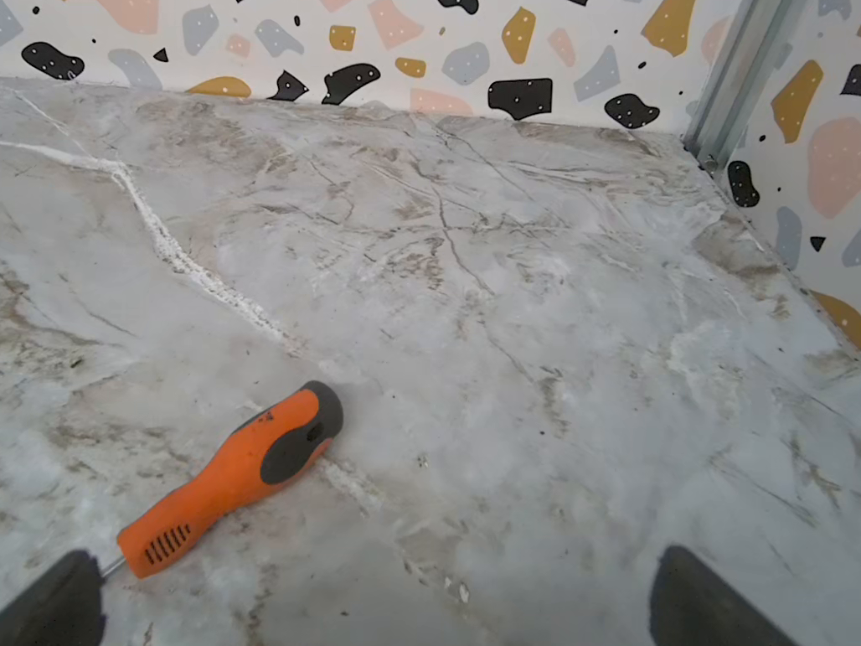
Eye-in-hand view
To be level with the screwdriver @ (x=281, y=440), the gripper must still advance 8.7 cm.
Horizontally, the screwdriver @ (x=281, y=440) is offset from the gripper to the left.
